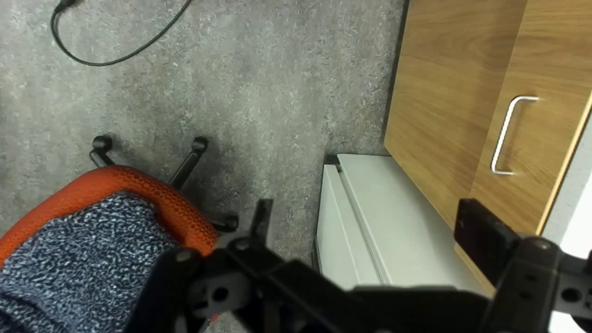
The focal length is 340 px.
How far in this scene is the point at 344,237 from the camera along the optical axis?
78.3cm

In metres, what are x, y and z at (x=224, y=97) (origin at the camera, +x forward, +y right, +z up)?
(1.169, -0.252, 0.239)

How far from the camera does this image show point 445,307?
0.089m

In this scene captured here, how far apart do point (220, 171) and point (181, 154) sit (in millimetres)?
155

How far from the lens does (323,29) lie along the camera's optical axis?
3.549 feet

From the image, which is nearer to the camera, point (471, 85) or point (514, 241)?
point (514, 241)

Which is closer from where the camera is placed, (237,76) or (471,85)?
(471,85)

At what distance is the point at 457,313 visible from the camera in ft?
0.286

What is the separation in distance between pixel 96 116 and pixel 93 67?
17.0 centimetres

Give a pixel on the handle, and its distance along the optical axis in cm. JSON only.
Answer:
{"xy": [503, 134], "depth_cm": 45.6}

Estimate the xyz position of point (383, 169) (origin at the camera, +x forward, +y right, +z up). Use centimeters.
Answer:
(108.3, 27.6, -0.6)

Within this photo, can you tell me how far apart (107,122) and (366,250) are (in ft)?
3.335

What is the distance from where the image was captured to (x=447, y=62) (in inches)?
27.52

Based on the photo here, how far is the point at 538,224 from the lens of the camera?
0.412 m

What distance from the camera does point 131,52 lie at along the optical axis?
1.116 m

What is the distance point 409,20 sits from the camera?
943 millimetres

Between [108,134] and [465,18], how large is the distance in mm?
1168

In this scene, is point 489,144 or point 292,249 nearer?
point 489,144
